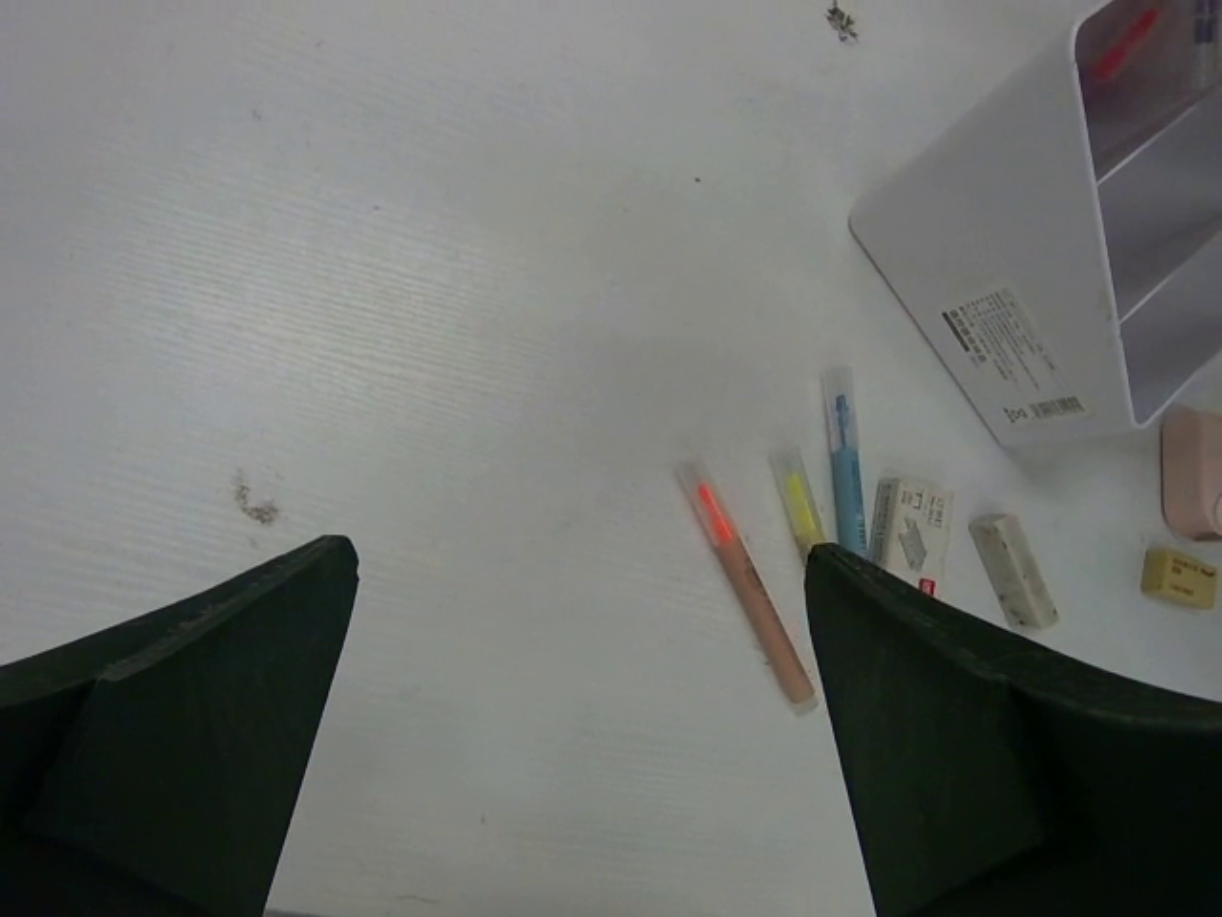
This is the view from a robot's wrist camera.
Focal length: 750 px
[request] How far into the scene is the yellow pen @ (787,463), counting from the camera, in centimetres?
[reply] Estimated at 33.2cm.
[request] The printed paper label — real length, in centimetres?
[reply] 6.3cm, roughly.
[request] how far between the small white eraser block @ (1003,549) and the blue pen @ (837,381)
[centimetres]
[reply] I'd say 10.8cm.
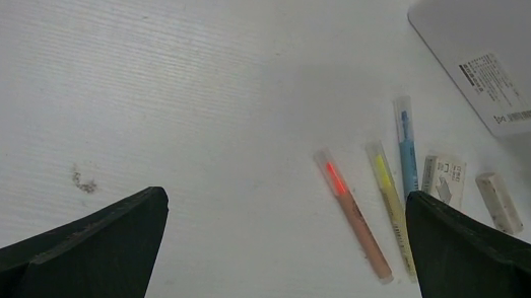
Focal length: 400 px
[request] How far into the scene is the printed paper label @ (483,72), counting from the camera, in centimetres?
[reply] Estimated at 31.4cm.
[request] how far between the yellow pen @ (376,150) and the printed paper label @ (483,72)
[centimetres]
[reply] I'd say 10.5cm.
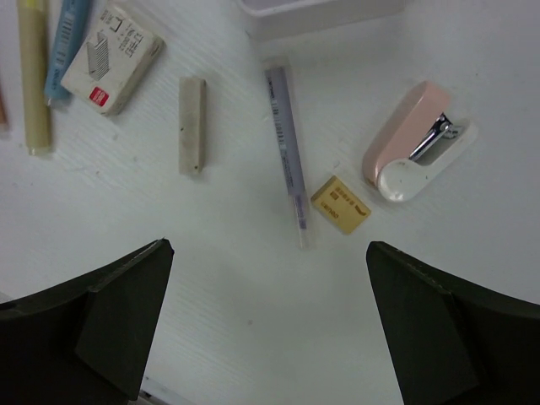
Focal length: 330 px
[request] How far into the scene is the tan eraser @ (334,200), counting from the camera, in centimetres?
[reply] Estimated at 20.6cm.
[request] how far between the tan eraser @ (334,200) and the lavender pen @ (276,76)
[centimetres]
[reply] I'd say 8.2cm.
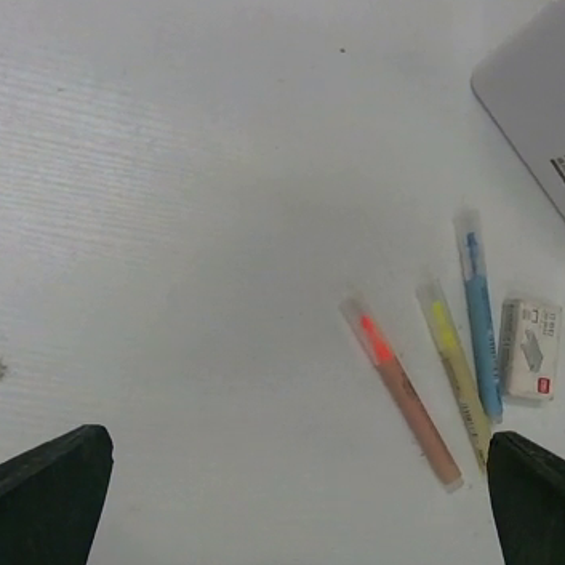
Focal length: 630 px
[request] How far into the scene is the white eraser @ (528,332), counting from the camera, in centimetres?
[reply] Estimated at 34.1cm.
[request] how far between the yellow pen @ (429,295) and the white eraser @ (528,332)
[centimetres]
[reply] I'd say 5.8cm.
